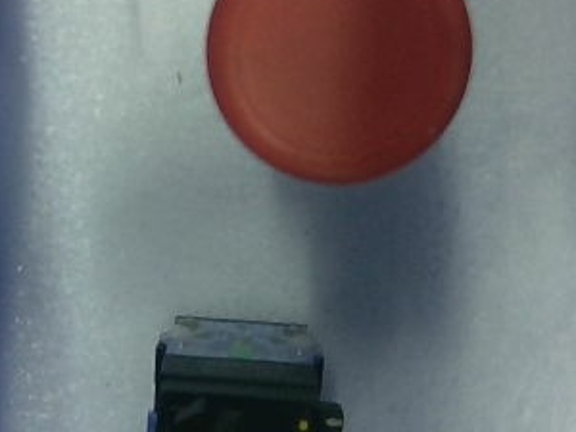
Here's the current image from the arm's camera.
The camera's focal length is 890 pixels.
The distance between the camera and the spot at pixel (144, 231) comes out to 19.6cm.
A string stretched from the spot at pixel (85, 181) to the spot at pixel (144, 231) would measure 1.7cm.
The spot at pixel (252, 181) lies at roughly 19.5cm from the camera.
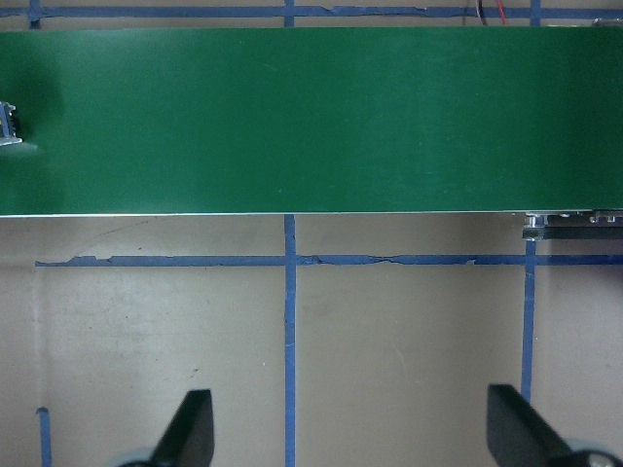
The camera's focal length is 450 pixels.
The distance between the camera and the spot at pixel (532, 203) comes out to 37.0cm.
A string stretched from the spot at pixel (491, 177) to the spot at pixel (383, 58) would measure 13.1cm.
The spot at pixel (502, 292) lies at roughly 45.1cm from the camera.
